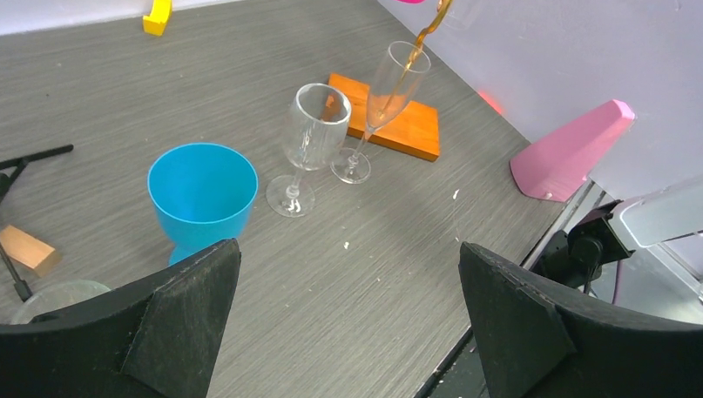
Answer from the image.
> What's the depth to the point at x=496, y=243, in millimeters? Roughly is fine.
608 mm
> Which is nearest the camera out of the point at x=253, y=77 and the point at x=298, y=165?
the point at x=298, y=165
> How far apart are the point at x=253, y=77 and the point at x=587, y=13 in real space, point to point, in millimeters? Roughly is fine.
604 mm
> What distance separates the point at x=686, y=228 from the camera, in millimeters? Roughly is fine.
428 mm
